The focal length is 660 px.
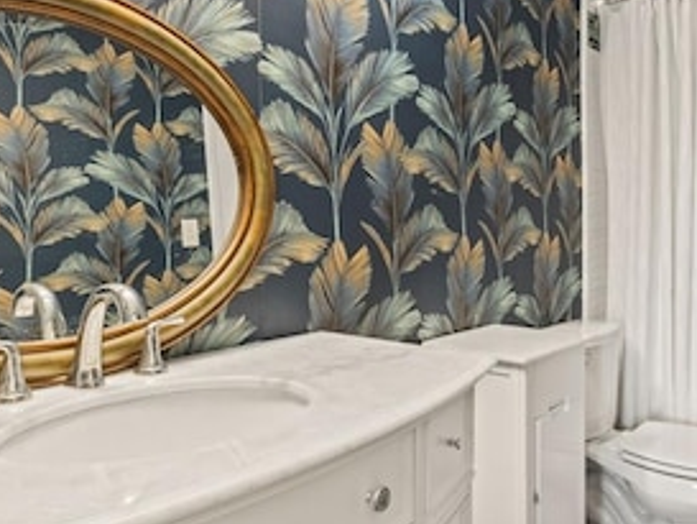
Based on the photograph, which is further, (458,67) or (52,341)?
(458,67)

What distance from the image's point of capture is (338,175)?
5.41ft

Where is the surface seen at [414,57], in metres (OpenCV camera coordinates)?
(0.20, -0.59, 1.85)

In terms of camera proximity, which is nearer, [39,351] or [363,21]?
[39,351]

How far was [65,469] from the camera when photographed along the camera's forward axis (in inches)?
31.5

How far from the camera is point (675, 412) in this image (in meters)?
2.48

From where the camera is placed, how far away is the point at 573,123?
2531 millimetres

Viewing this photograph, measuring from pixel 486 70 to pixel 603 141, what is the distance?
0.86 metres

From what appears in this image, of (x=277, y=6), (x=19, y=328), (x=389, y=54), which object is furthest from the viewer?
(x=389, y=54)

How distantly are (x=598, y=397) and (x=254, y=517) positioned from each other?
1.82m

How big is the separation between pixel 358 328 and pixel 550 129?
1.22m

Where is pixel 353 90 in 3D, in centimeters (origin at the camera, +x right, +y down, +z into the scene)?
(2, -44, 168)

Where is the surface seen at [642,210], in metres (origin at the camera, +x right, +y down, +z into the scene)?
(1.20, -0.21, 2.54)

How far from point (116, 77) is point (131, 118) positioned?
0.08 m

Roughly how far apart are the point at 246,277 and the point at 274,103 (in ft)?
1.28

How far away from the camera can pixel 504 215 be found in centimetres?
220

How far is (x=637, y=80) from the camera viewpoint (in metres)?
2.53

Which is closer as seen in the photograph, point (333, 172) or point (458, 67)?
point (333, 172)

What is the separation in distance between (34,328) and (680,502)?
182cm

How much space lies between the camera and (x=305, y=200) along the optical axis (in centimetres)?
158

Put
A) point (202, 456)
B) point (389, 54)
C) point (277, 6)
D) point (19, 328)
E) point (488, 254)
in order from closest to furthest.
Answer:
1. point (202, 456)
2. point (19, 328)
3. point (277, 6)
4. point (389, 54)
5. point (488, 254)

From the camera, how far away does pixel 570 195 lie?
252 centimetres

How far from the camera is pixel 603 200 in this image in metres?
2.69
